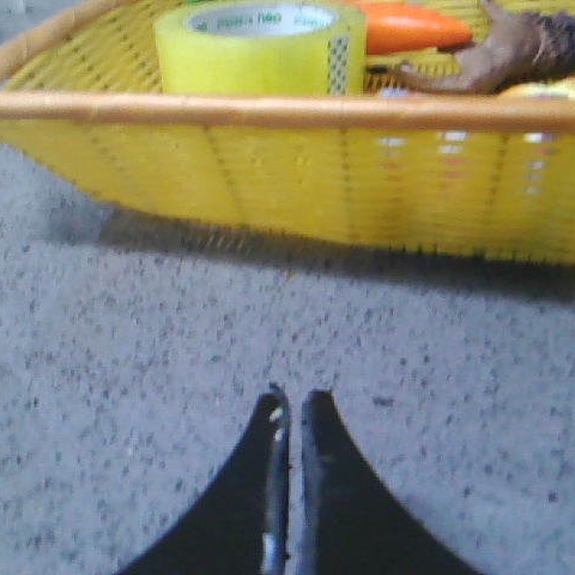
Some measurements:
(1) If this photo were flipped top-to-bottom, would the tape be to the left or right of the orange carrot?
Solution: left
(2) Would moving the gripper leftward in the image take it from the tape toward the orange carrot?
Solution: no
